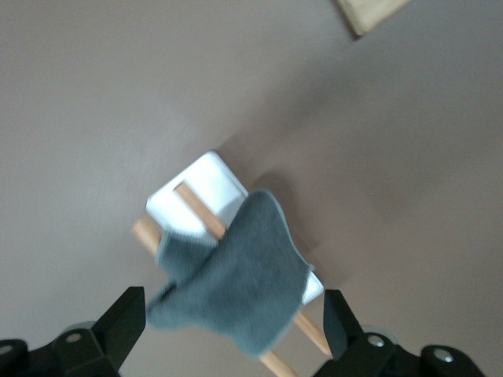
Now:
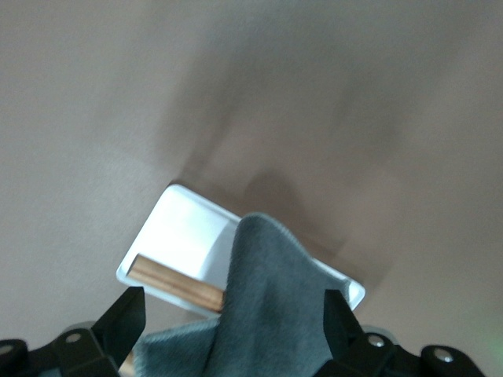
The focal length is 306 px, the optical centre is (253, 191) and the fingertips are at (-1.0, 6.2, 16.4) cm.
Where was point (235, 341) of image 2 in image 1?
[226, 257]
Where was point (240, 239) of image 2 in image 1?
[249, 200]
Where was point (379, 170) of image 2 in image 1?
[363, 198]
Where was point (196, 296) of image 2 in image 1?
[210, 221]
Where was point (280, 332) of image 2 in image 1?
[256, 268]
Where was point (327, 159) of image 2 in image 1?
[326, 175]
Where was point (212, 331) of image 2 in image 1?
[212, 249]
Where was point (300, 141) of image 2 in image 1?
[311, 155]
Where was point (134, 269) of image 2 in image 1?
[177, 190]
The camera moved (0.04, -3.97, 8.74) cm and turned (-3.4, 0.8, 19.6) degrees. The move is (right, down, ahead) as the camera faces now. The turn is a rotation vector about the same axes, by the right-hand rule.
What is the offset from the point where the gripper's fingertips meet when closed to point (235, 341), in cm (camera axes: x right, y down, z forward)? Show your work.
In image 1: (226, 257)
Lens distortion: small
Corrected for the turn = (226, 257) rotated by (3.4, -0.8, -19.6) degrees = (243, 244)
Parallax in y = 244 - 341 = -97 px
Pixels from centre = 244 - 191 = 53 px
Depth = (focal length * move down - pixels from centre * move ahead) / parallax = (306 * (-3.97) - 53 * 8.74) / (-97) = (-1214.82 - 463.22) / (-97) = -1678.04 / (-97) = 17.3 cm
Right of the camera = (x - centre x) * depth / focal length = (235 - 253) * 17.3 / 306 = -1.0 cm
Down from the camera = (y - centre y) * depth / focal length = (341 - 191) * 17.3 / 306 = 8.5 cm
From the fingertips = (right, down, depth) - fingertips = (-1.0, 8.5, 17.3) - (-1.0, 6.2, 16.4) = (0.0, 2.3, 0.9) cm
Between the fingers? no
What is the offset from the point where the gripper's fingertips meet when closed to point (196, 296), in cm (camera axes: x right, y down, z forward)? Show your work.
In image 1: (210, 221)
Lens distortion: small
Corrected for the turn = (210, 221) rotated by (3.4, -0.8, -19.6) degrees = (215, 216)
Parallax in y = 216 - 296 = -80 px
Pixels from centre = 216 - 191 = 25 px
Depth = (focal length * move down - pixels from centre * move ahead) / parallax = (306 * (-3.97) - 25 * 8.74) / (-80) = (-1214.82 - 218.5) / (-80) = -1433.32 / (-80) = 17.9 cm
Right of the camera = (x - centre x) * depth / focal length = (196 - 253) * 17.9 / 306 = -3.3 cm
Down from the camera = (y - centre y) * depth / focal length = (296 - 191) * 17.9 / 306 = 6.1 cm
From the fingertips = (right, down, depth) - fingertips = (-3.3, 6.1, 17.9) - (-1.0, 6.2, 16.4) = (-2.3, -0.1, 1.5) cm
Between the fingers? maybe
